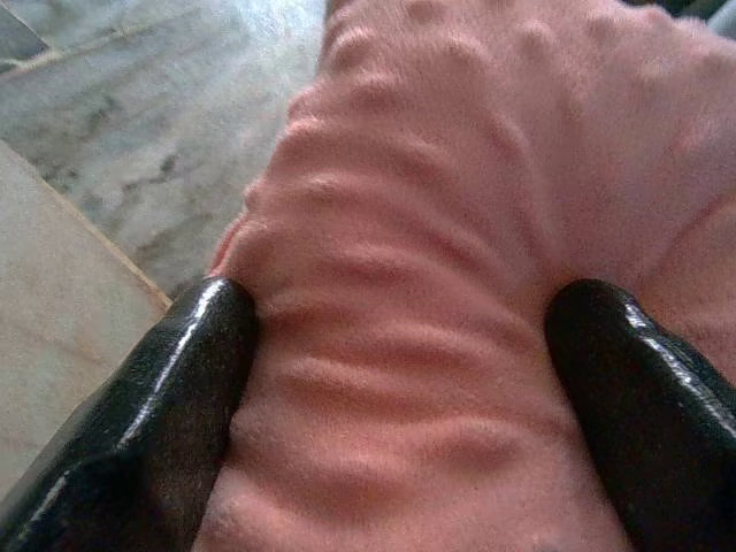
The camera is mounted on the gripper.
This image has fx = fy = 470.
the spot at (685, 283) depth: 10.0 cm
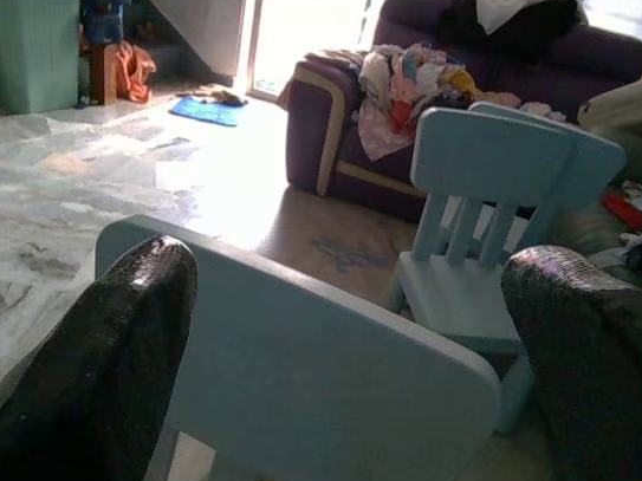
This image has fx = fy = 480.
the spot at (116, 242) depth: 39.4 cm
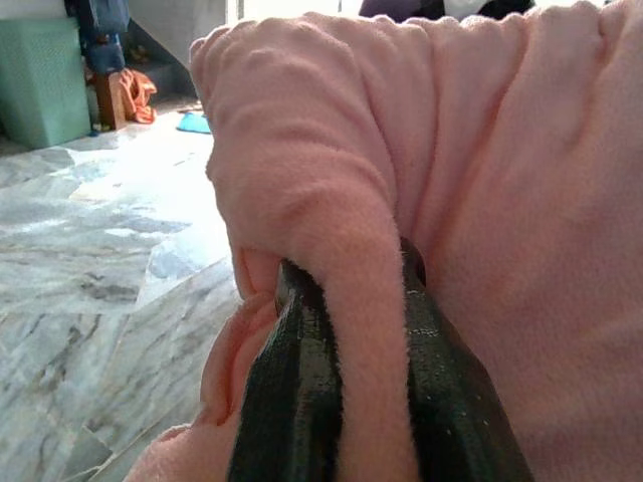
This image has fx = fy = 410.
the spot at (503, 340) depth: 8.6 cm
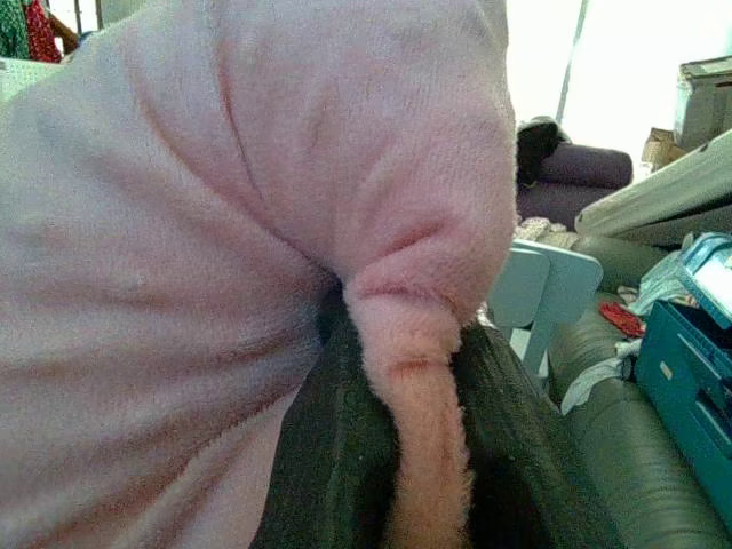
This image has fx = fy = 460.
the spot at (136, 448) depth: 9.1 cm
